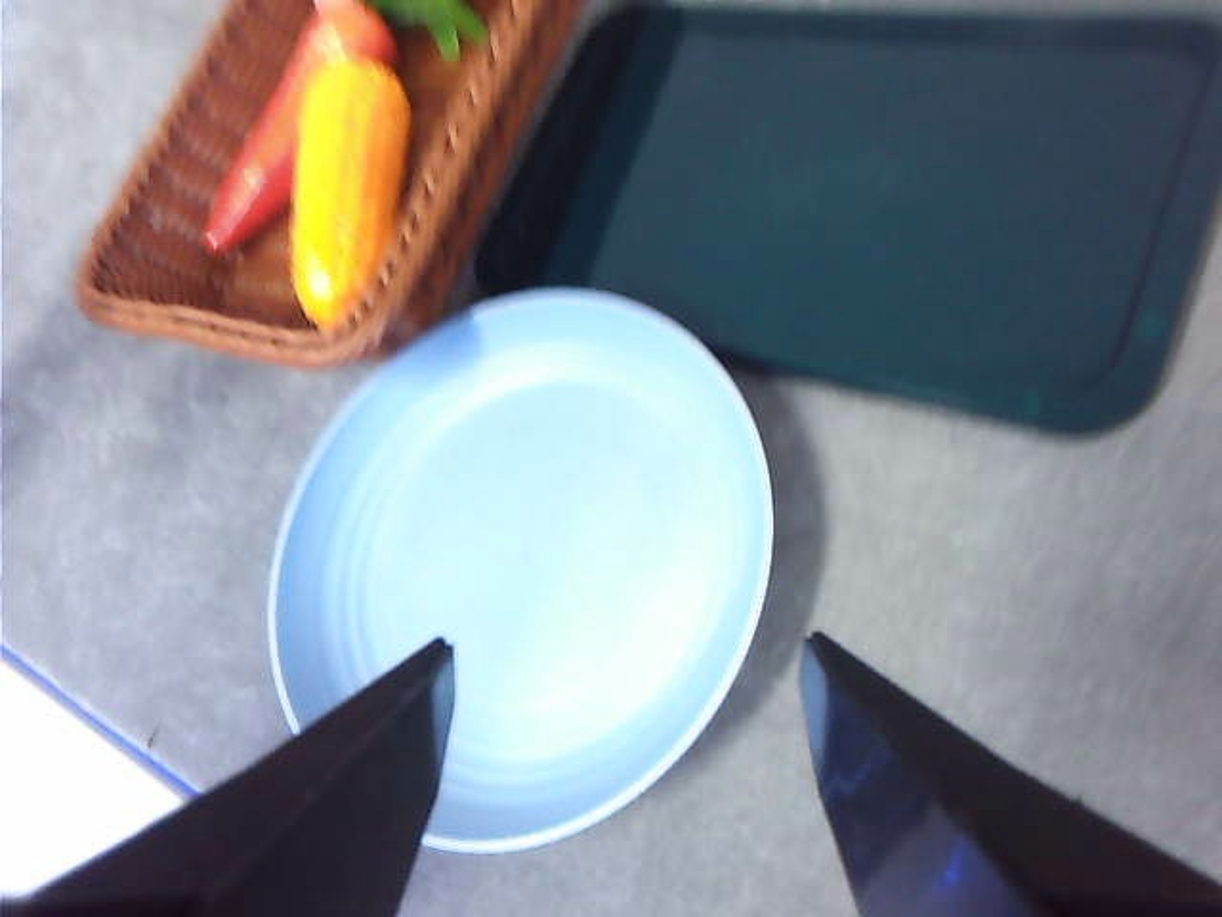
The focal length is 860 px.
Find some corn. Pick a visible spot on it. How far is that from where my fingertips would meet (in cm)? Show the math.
Where the fingertips would meet: at (633, 662), depth ≈ 12.3 cm
Corn: at (354, 123), depth ≈ 37.5 cm
Forward = object depth - fingertip depth = 37.5 - 12.3 = 25.2 cm
Right of the fingertips ≈ -11.9 cm
Down from the fingertips ≈ -17.4 cm
Straight-line distance = sqrt(forward^2 + right^2 + down^2) = sqrt(25.2^2 + (-11.9)^2 + (-17.4)^2) = 32.9 cm
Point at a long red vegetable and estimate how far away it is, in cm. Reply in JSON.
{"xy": [346, 29], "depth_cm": 41.3}
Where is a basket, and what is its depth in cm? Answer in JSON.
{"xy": [149, 277], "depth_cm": 40.0}
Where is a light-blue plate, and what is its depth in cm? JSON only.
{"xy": [541, 495], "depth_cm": 33.1}
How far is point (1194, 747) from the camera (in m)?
0.225
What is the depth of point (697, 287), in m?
0.336
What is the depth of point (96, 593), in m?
0.406
